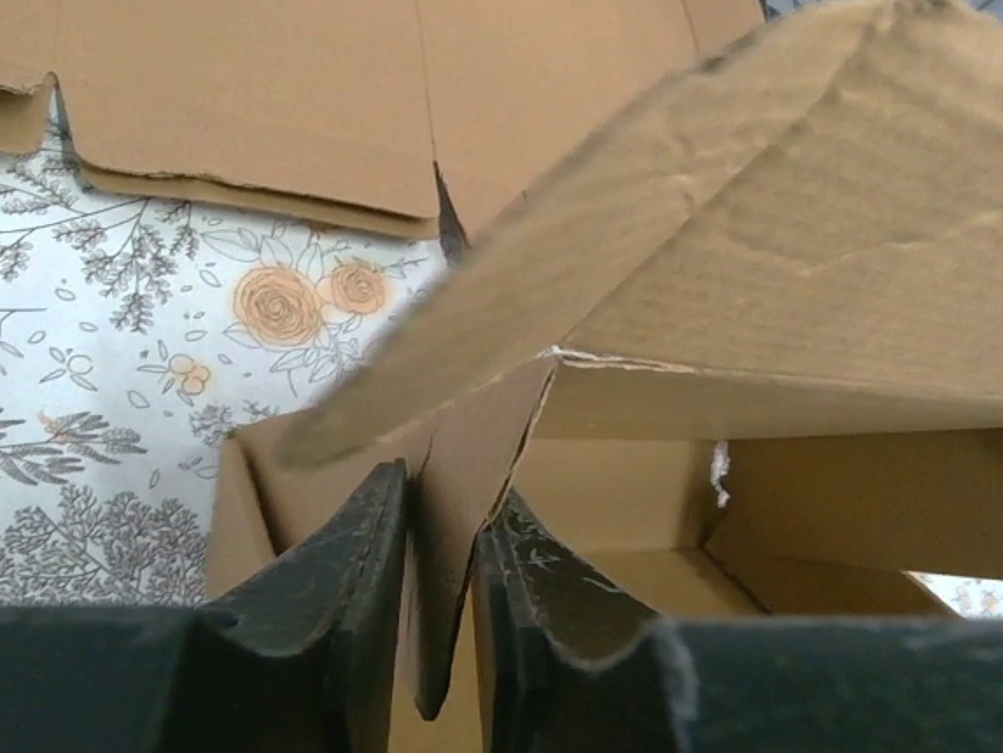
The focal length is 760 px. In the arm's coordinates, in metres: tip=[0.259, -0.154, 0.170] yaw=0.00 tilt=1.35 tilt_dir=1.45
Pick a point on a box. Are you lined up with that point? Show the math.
Box: pixel (848, 212)
Going straight down, the gripper lands at: (241, 609)
Offset right in the picture ≈ 0.022 m
Offset up in the picture ≈ 0.021 m
Picture right, in the arm's axes = (cos(yaw), sin(yaw)) = (cos(0.00), sin(0.00)) = (1.000, 0.000)
Picture up, in the arm's axes = (-sin(yaw), cos(yaw)) = (0.000, 1.000)
Move = offset right × picture right + offset up × picture up = 0.022 × (1.000, 0.000) + 0.021 × (0.000, 1.000) = (0.022, 0.021) m
New position = tip + move = (0.259, -0.154) + (0.022, 0.021) = (0.281, -0.133) m
Distance to move = √(0.022² + 0.021²) = 0.030 m
Lined up (within 0.02 m)? 0.030 ≥ 0.02, so no
